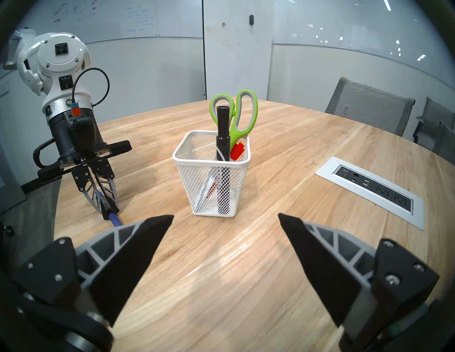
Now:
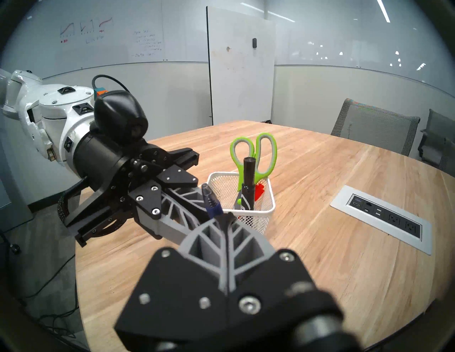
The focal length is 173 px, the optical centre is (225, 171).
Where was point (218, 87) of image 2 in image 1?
[213, 64]
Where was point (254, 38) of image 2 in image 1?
[252, 15]
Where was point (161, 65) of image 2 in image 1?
[153, 40]
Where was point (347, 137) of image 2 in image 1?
[341, 116]
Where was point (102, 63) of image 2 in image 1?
[94, 40]
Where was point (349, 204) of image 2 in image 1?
[335, 173]
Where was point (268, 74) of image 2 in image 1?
[265, 52]
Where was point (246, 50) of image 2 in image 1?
[242, 27]
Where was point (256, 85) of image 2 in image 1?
[252, 63]
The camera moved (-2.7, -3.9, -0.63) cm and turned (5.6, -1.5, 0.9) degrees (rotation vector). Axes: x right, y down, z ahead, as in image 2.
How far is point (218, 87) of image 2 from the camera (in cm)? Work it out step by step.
In image 1: (213, 64)
Lens distortion: too large to triangulate
Depth by eye ≈ 208.6 cm
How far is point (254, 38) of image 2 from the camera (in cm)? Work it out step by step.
In image 1: (252, 15)
Lens distortion: too large to triangulate
Depth by eye ≈ 212.0 cm
